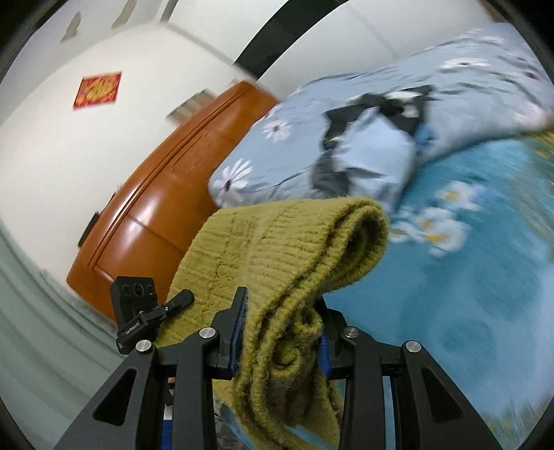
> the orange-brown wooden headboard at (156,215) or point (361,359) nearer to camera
Point (361,359) is nearer the lens.
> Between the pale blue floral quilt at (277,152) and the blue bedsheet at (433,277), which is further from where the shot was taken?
The pale blue floral quilt is the farther one.
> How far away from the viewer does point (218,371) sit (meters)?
Looks like 0.065 meters.
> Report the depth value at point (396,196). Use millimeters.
363 millimeters.
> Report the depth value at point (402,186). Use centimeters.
Approximately 36.3 centimeters.
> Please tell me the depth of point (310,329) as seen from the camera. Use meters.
It's 0.081 meters away.
